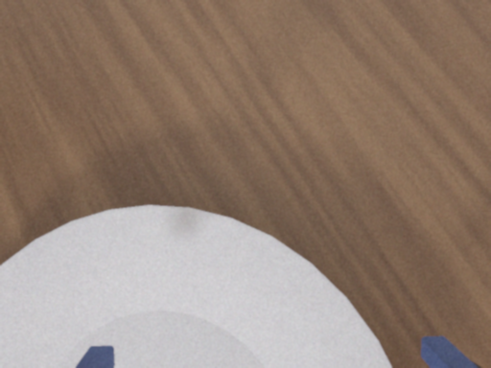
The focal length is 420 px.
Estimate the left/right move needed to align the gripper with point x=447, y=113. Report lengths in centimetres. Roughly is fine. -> For point x=447, y=113: 8 centimetres right.
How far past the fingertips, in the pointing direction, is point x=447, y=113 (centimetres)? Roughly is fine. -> Roughly 4 centimetres.
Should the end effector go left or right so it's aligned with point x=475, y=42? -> That's right.
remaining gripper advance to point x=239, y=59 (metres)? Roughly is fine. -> 0.07 metres or so.
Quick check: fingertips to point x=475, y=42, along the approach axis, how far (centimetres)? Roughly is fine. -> Roughly 5 centimetres.
